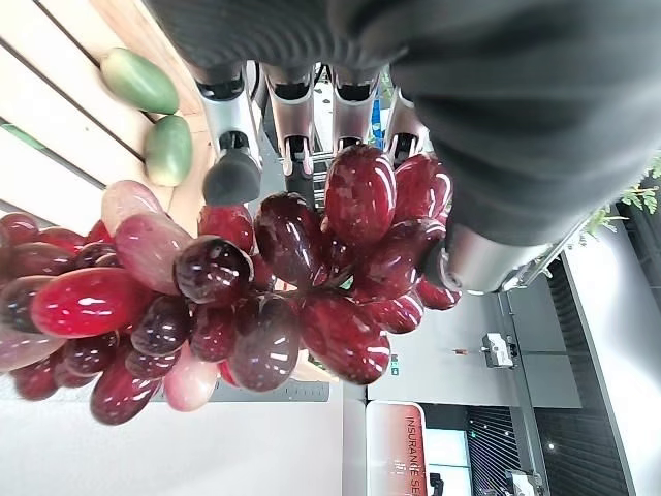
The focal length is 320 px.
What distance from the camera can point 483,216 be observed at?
0.230 feet

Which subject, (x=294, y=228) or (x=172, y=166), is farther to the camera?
(x=172, y=166)

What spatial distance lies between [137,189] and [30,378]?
0.280 feet

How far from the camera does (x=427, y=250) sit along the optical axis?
9.8 centimetres

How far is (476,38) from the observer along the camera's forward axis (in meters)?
0.05

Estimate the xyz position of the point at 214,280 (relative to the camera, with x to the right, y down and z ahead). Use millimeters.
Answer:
(-37, 4, 97)

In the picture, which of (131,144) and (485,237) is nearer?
(485,237)

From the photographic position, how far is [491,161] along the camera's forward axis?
0.06m

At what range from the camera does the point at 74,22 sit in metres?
0.35

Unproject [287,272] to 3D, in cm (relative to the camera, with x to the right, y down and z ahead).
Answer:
(-1.6, 0.2, 10.6)

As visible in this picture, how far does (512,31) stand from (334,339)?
8.5 centimetres

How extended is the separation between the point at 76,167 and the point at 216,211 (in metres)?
0.35

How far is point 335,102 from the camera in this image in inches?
5.53

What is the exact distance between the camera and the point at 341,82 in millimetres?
126

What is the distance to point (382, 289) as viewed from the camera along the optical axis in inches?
4.06

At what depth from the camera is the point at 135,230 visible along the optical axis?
0.10 m

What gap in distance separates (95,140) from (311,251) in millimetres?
416

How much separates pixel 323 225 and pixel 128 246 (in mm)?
61

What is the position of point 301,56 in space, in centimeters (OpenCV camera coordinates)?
(-0.8, -4.6, 7.2)

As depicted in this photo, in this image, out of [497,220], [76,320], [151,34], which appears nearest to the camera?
[497,220]

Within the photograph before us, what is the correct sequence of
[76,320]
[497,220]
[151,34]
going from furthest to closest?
[151,34] > [76,320] > [497,220]

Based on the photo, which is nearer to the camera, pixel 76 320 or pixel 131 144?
pixel 76 320

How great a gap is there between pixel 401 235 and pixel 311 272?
0.03 meters
